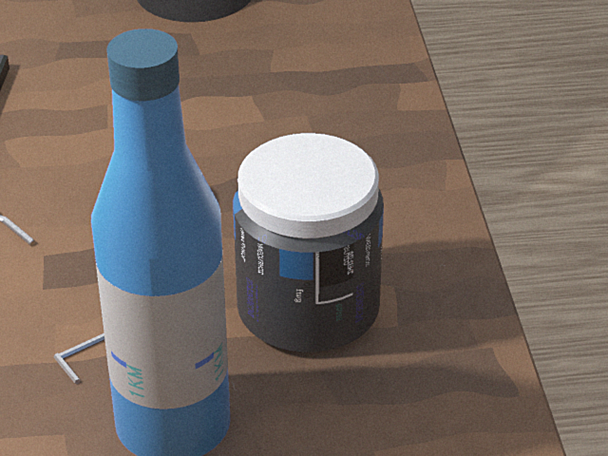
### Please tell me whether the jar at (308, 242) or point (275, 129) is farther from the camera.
Point (275, 129).

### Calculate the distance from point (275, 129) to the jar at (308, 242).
22.3 cm.

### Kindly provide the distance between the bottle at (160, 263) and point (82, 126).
32.7 cm.

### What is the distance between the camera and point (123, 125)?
67.2 cm.

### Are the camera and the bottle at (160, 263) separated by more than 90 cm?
Nope.

